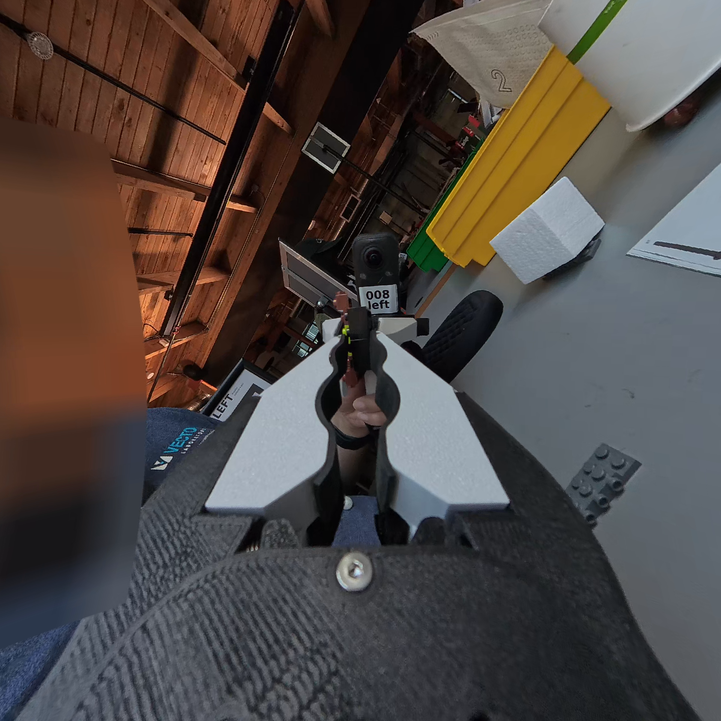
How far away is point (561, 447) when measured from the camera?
15.2 cm

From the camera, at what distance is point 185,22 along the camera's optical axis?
7.525ft

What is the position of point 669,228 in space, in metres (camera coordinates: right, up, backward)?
(0.174, 0.074, -0.171)

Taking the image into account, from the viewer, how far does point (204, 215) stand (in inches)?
146.24

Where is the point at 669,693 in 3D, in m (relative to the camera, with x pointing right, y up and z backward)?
(0.042, -0.045, -0.041)

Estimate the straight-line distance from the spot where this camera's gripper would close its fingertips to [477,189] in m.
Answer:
0.38

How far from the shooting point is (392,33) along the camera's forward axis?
4015 mm

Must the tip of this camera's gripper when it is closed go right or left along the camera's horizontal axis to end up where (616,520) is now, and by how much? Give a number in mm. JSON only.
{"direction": "right", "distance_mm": 96}

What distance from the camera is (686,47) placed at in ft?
0.63

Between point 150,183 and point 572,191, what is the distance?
3715mm

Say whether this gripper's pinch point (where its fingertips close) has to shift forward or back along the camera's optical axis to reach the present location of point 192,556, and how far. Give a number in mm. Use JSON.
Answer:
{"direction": "back", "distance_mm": 97}

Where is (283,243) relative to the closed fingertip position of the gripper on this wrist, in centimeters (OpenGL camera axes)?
(-18.5, 26.9, -57.9)

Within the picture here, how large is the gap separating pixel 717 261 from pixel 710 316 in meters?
0.03

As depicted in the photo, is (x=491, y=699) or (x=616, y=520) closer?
(x=491, y=699)

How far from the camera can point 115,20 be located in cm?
215.7

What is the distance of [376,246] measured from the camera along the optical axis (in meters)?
0.29

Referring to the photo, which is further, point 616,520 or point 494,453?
point 616,520

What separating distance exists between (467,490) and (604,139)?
0.46 m

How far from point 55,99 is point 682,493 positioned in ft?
11.66

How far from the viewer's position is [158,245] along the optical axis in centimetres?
382.5

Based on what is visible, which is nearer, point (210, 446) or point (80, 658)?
point (80, 658)

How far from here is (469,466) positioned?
72mm

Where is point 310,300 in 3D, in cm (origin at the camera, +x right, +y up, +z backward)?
(-15.3, 18.3, -92.4)

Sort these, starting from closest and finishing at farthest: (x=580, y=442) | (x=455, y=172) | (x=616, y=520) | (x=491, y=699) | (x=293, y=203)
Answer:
(x=491, y=699) < (x=616, y=520) < (x=580, y=442) < (x=455, y=172) < (x=293, y=203)

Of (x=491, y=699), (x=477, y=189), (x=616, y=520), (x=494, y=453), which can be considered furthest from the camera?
(x=477, y=189)

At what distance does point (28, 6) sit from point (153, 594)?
332.4cm

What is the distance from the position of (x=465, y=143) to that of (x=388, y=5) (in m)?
4.76
